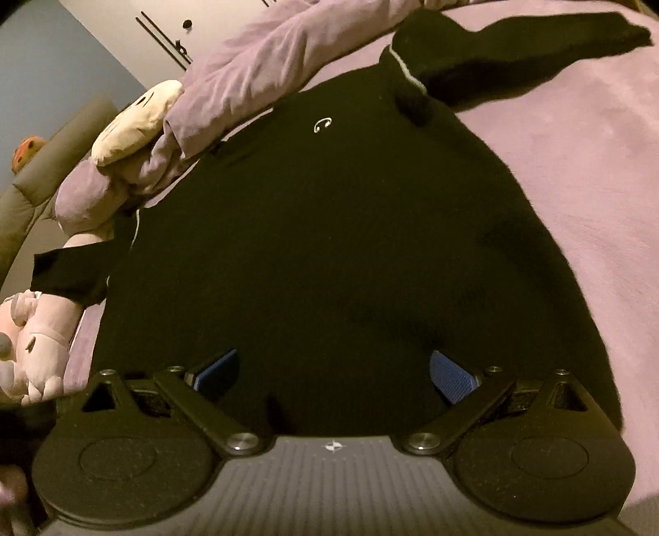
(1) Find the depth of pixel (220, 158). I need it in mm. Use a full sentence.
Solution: The camera is separated from pixel (220, 158) by 464 millimetres.
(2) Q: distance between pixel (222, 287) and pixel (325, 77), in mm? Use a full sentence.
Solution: The direct distance between pixel (222, 287) and pixel (325, 77) works out to 449 millimetres.
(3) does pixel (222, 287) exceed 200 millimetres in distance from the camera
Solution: yes
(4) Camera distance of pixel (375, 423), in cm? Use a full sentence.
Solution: Pixel (375, 423) has a depth from the camera of 12.8 centimetres.
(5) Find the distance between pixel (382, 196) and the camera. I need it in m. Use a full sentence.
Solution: The camera is separated from pixel (382, 196) by 0.201 metres.
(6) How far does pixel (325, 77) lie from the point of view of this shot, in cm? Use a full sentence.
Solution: The z-distance from the camera to pixel (325, 77) is 47.8 centimetres.
